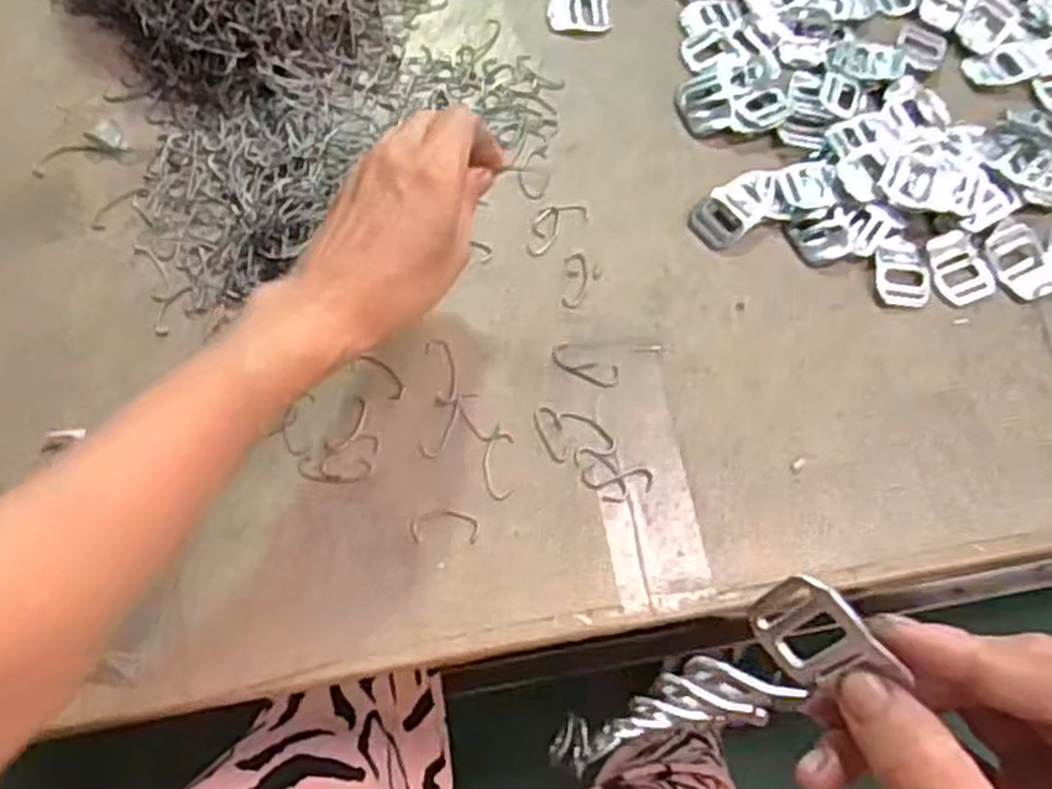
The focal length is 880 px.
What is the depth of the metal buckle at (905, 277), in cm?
46.9
